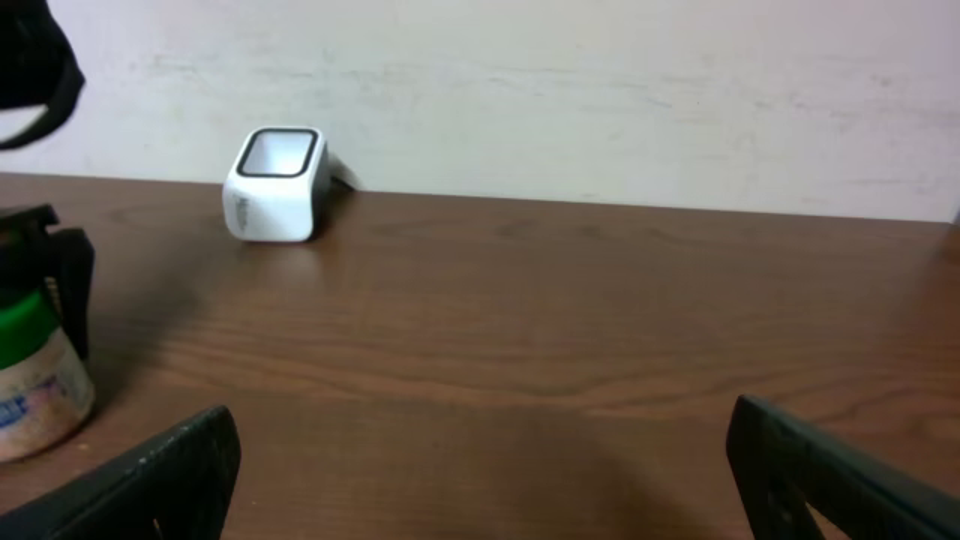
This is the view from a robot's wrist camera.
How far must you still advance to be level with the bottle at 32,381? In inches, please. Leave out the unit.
5.3
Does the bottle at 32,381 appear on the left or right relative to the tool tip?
left
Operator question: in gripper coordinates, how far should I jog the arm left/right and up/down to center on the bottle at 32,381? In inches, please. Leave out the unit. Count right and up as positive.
(-9.3, -3.6)
